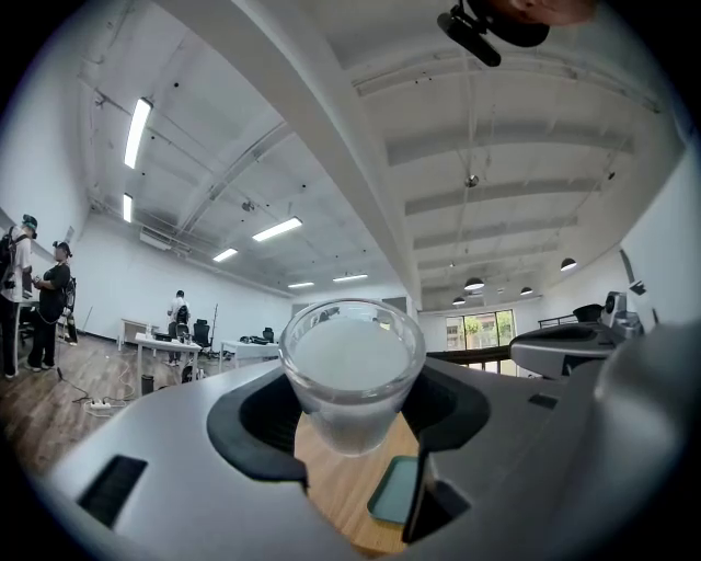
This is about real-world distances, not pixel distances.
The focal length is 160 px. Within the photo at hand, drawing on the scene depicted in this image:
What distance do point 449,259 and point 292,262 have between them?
225.31 inches

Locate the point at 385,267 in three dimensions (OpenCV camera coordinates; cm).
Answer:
(140.7, -35.2, 623.6)

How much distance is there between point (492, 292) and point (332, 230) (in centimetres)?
706.7

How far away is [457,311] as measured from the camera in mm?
6520

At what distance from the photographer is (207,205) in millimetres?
2715

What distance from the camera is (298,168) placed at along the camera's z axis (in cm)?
245.2

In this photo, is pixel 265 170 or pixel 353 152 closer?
pixel 353 152

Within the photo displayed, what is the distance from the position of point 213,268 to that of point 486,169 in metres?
7.463

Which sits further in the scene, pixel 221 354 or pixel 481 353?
pixel 221 354

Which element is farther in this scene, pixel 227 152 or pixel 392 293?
pixel 392 293

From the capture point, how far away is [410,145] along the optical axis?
2.061 metres

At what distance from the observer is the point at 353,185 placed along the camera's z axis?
3.752 ft

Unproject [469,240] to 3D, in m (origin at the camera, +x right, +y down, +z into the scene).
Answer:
(3.425, -1.036, 4.010)

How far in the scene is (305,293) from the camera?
693.3cm

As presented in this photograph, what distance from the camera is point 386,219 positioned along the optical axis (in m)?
1.568

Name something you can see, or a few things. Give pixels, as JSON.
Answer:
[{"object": "small clear frosted glass cup", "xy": [351, 367]}]

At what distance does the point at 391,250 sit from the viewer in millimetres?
2098

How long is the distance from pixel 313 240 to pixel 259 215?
166.4cm
